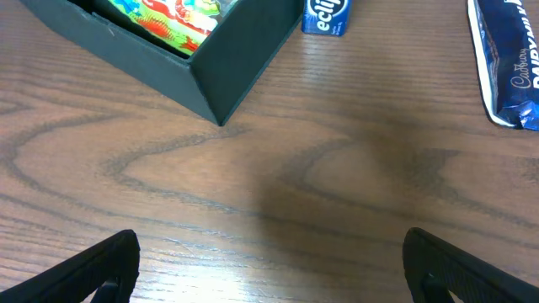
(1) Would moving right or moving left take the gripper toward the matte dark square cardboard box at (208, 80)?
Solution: Left.
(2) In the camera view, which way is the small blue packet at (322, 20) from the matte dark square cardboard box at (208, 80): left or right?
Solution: Right.
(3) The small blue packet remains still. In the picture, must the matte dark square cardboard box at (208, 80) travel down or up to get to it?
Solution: Up.
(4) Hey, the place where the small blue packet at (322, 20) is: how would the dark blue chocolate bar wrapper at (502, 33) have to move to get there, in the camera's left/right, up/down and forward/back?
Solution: Left by 13.7 cm, up by 1.8 cm, forward by 1.7 cm.
